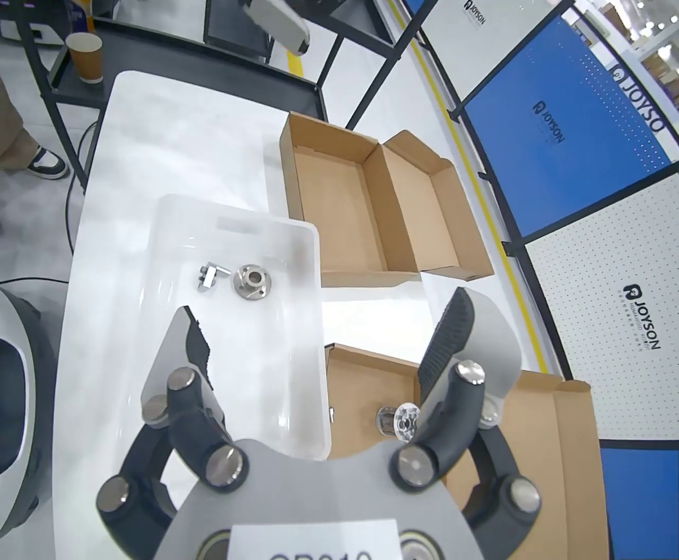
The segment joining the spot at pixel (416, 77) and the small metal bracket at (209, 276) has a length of 281.3 cm.
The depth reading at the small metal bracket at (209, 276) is 34.6 cm.
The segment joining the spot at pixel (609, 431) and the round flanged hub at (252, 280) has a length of 222.8 cm.
